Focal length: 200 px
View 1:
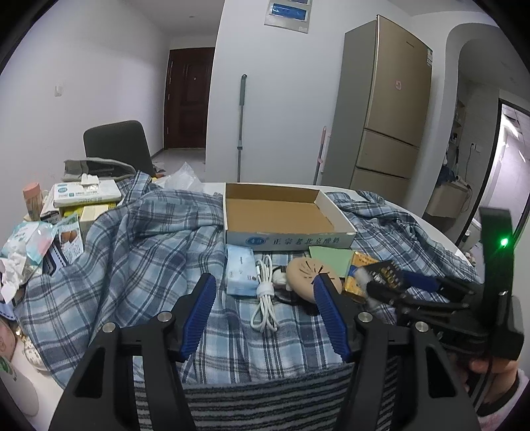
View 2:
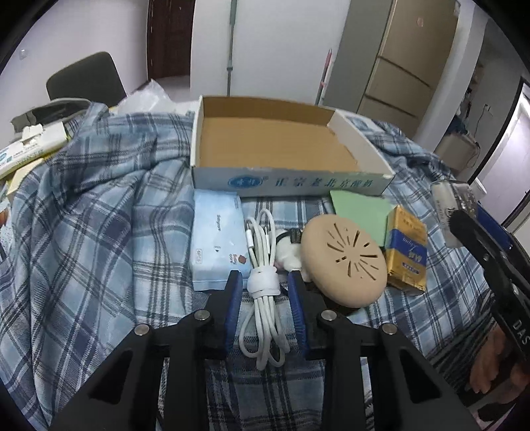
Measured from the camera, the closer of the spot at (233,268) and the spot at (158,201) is the spot at (233,268).
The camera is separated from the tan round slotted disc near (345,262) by 13.4 cm.
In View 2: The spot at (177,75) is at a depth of 274.1 cm.
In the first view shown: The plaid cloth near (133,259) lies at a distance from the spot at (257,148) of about 135.6 cm.
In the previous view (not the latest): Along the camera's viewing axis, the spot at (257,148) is 145.7 cm out.
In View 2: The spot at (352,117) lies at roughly 42.9 cm from the camera.
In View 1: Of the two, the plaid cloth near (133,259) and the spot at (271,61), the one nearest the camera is the plaid cloth near (133,259).
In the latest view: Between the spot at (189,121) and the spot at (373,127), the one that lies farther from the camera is the spot at (373,127).
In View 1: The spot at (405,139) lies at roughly 102.1 cm from the camera.
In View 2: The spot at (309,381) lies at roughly 10.8 cm from the camera.
